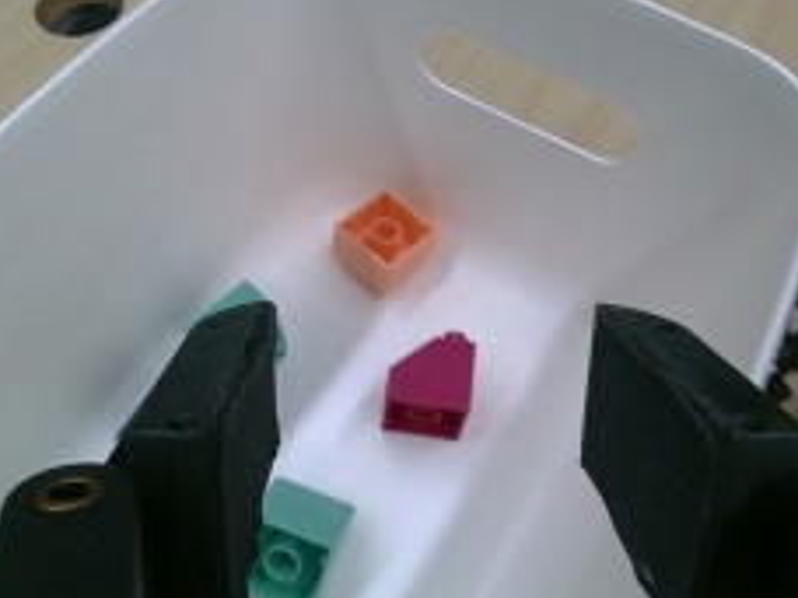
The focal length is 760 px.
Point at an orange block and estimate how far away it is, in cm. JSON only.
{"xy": [383, 236], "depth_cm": 33.0}
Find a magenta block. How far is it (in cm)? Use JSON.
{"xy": [428, 379], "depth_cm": 28.0}
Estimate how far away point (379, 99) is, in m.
0.299
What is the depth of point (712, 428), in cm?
7.4
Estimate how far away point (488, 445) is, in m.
0.304
